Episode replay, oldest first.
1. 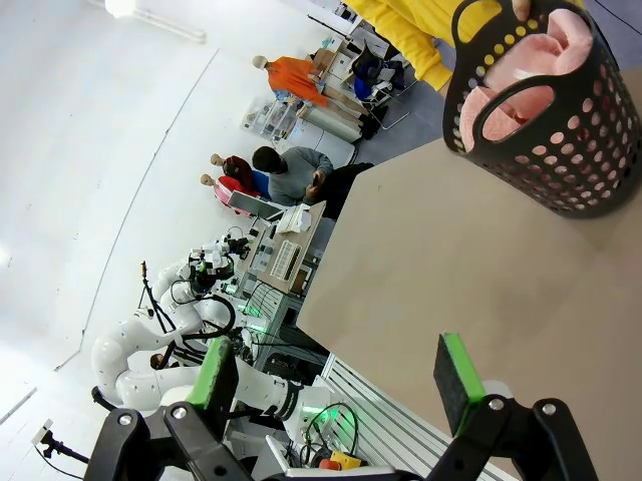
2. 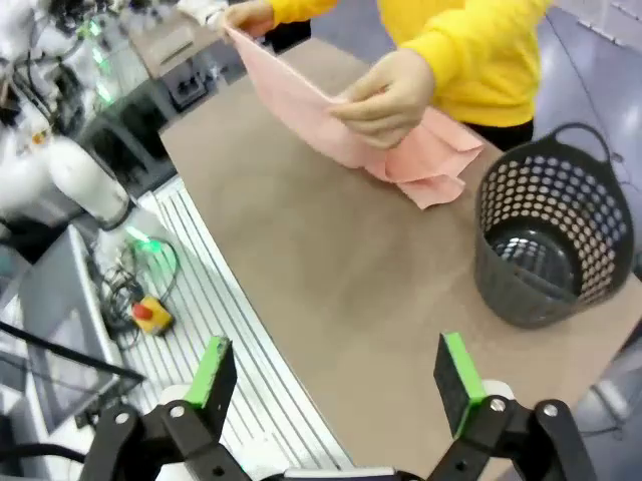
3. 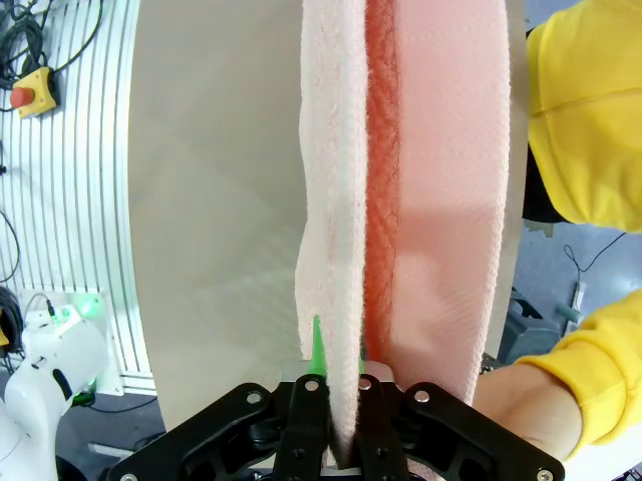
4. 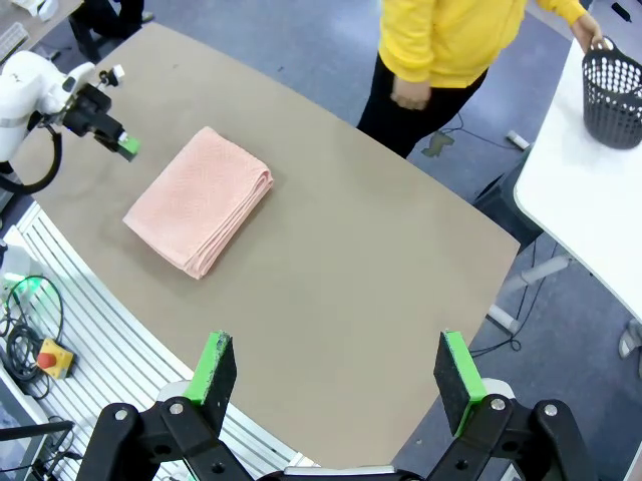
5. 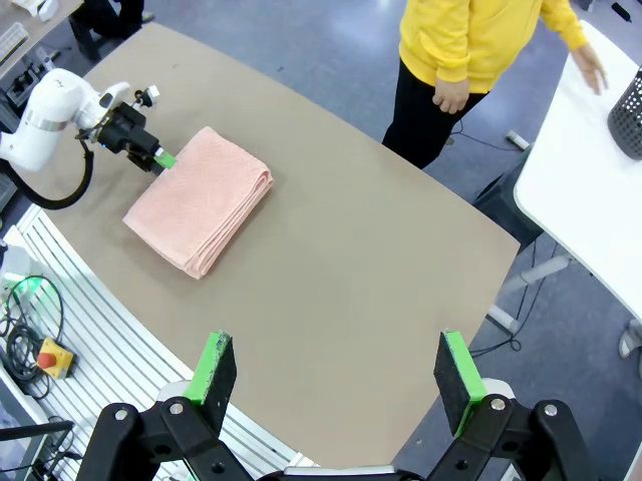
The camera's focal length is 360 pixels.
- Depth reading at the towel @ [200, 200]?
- 2.1 ft
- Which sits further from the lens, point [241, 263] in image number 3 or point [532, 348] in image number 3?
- point [532, 348] in image number 3
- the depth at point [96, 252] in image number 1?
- 12.2 ft
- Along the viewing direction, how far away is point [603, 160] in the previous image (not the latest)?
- 2.6 ft
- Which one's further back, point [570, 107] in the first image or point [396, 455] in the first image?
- point [396, 455] in the first image
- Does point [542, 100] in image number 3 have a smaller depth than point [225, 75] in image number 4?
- yep
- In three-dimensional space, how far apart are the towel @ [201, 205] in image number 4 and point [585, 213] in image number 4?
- 2.9 ft
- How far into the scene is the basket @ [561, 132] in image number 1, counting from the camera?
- 0.9 ft
